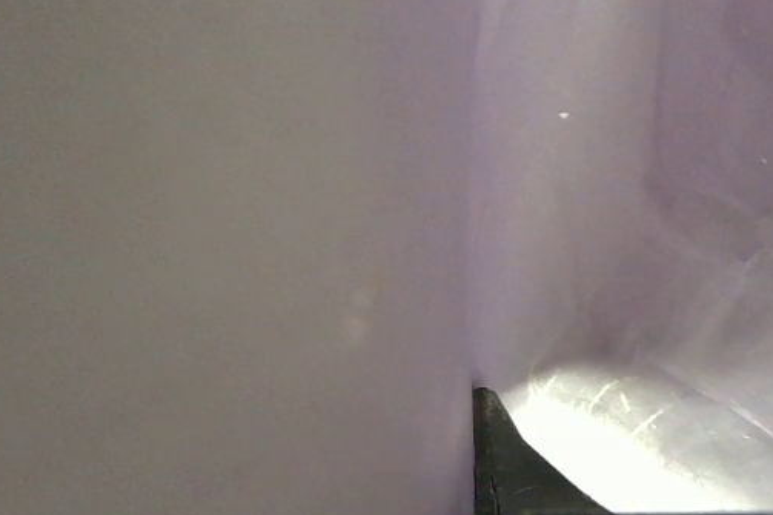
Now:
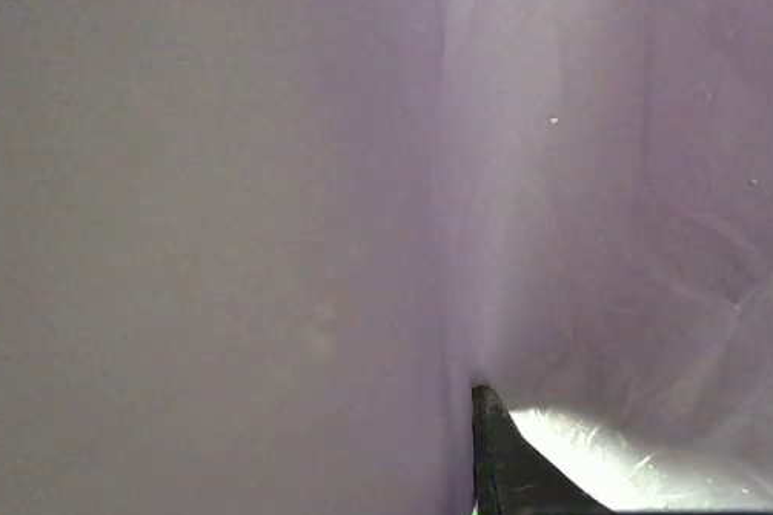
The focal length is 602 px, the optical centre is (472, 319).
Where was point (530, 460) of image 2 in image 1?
on the gripper
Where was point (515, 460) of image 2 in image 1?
on the gripper
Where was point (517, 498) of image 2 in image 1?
on the gripper
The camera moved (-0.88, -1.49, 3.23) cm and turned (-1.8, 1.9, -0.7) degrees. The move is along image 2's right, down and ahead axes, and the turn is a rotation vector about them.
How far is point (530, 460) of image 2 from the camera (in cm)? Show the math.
In image 1: it moves with the camera, so can't triangulate
Estimated depth ≈ 9.6 cm
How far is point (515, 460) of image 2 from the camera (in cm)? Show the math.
In image 1: it moves with the camera, so can't triangulate
Estimated depth ≈ 9.5 cm
